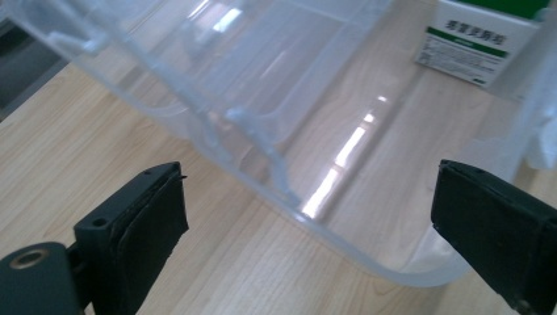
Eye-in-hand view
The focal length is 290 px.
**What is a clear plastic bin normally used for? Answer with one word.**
Storage

**What's the distance to the box wall near 263,99 from the camera position in m? Reply in plain English.**
Maybe 0.316m.

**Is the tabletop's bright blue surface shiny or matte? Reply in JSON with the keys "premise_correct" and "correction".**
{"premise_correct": false, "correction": "The tabletop is not bright blue; it is a light wood colour."}

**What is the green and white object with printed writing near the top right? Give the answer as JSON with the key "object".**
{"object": "small box"}

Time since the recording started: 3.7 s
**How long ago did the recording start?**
3.7 seconds ago

